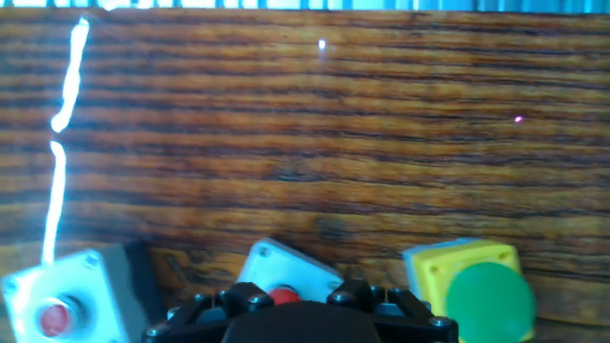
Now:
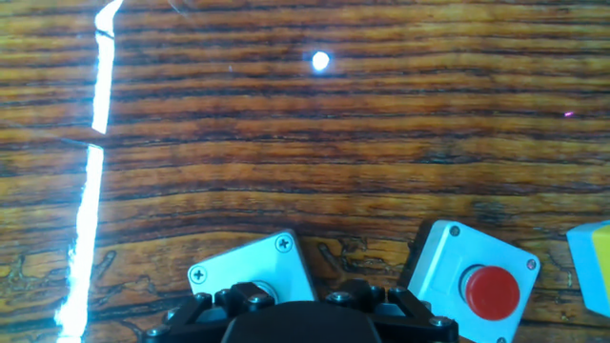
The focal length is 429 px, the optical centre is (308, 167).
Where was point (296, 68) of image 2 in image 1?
[153, 81]
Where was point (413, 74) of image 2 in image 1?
[266, 93]
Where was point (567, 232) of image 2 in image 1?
[403, 252]
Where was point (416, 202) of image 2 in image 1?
[262, 217]
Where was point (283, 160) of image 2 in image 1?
[136, 172]
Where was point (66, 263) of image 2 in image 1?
out of view
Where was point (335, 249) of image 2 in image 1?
[182, 260]
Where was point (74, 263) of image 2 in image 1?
out of view
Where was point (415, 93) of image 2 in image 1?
[267, 112]
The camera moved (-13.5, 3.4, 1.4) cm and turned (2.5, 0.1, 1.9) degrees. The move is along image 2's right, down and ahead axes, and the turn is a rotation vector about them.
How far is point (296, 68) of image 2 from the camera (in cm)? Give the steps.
In image 1: (153, 81)
Lens distortion: small
With the camera's turn undone = (153, 81) rotated by (-2.5, -0.1, -1.9) degrees = (151, 105)
Shift in x = 151 - 296 = -145 px
Pixels from centre = 151 - 308 = -157 px
Depth = (focal length × move right - pixels from centre × move ahead) / shift = (429 × (-13.5) - (-157) × 1.4) / (-145) = (-5791.5 - (-219.8)) / (-145) = -5571.7 / (-145) = 38.4 cm
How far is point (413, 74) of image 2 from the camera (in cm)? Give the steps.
In image 1: (266, 93)
Lens distortion: small
With the camera's turn undone = (266, 93) rotated by (-2.5, -0.1, -1.9) degrees = (263, 114)
Shift in x = 263 - 413 = -150 px
Pixels from centre = 263 - 308 = -45 px
Depth = (focal length × move right - pixels from centre × move ahead) / shift = (429 × (-13.5) - (-45) × 1.4) / (-150) = (-5791.5 - (-63)) / (-150) = -5728.5 / (-150) = 38.2 cm
